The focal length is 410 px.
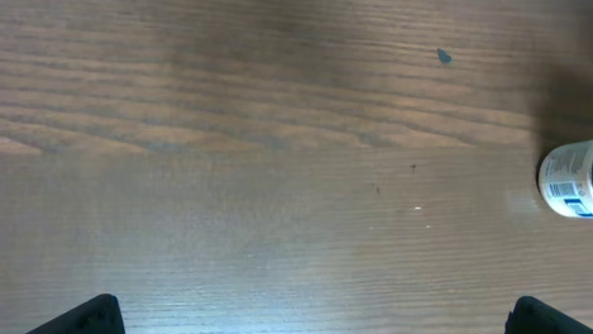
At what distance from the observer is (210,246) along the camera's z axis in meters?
0.315

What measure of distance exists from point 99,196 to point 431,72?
28.9 centimetres

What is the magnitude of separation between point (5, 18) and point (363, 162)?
0.955 ft

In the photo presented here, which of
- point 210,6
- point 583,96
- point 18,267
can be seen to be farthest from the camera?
point 583,96

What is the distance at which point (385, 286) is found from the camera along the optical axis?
333mm

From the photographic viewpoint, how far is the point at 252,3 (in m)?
0.340

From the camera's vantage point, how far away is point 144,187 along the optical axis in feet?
1.023

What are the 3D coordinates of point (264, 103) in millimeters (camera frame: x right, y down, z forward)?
(-25, -51, 333)

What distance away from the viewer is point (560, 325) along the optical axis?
0.244 ft

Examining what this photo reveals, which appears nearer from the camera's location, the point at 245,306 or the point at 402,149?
the point at 245,306

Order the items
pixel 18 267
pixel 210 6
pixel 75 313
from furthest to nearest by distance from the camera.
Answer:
pixel 210 6
pixel 18 267
pixel 75 313

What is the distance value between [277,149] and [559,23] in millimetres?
303

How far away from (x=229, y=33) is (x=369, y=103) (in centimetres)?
12.8

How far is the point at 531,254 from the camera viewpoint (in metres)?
0.357

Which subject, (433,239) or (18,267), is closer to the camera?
(18,267)

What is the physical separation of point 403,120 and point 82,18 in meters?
0.267

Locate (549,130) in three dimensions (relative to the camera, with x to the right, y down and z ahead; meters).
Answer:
(0.236, -0.034, 0.373)

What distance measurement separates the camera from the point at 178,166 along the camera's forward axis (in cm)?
31.7

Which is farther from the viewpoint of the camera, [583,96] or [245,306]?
[583,96]

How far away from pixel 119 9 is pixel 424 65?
0.832 feet

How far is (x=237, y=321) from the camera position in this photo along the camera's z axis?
1.023 ft

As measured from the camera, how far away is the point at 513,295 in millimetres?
350

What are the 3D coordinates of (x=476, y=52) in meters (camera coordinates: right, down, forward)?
(0.164, -0.104, 0.369)
